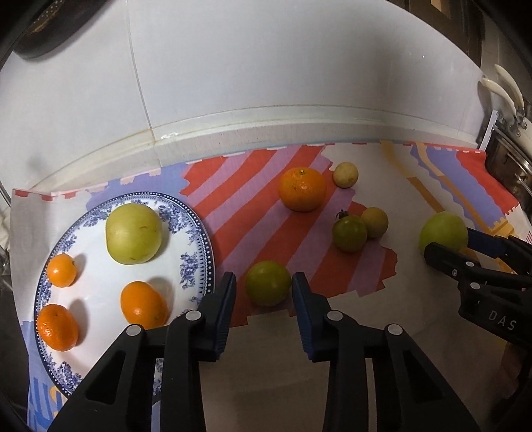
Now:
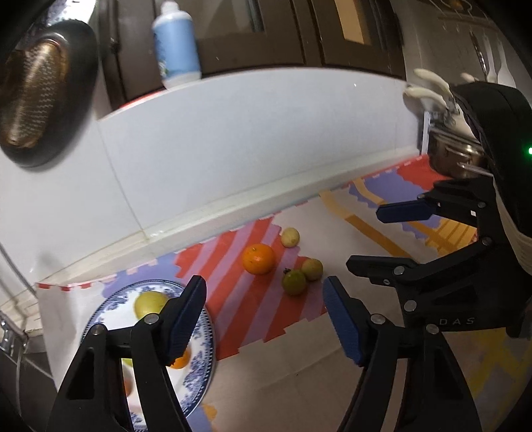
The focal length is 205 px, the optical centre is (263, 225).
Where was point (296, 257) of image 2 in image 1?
[349, 202]
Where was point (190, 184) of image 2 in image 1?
[228, 78]
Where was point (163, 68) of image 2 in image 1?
out of view
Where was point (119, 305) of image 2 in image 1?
[98, 221]
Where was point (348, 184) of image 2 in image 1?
[411, 144]
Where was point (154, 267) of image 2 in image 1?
[155, 178]
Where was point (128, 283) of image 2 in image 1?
[118, 194]
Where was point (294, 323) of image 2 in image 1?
[340, 295]
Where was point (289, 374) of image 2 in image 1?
[318, 374]
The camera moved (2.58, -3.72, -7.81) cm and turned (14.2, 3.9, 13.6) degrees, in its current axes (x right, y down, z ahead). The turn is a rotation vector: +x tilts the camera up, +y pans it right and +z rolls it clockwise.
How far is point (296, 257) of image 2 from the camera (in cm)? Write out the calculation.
In image 1: (349, 202)
Lens distortion: too large to triangulate
Depth by eye ≈ 27.7 cm
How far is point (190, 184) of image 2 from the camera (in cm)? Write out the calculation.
In image 1: (228, 78)
Lens distortion: too large to triangulate
Depth by eye ≈ 28.9 cm
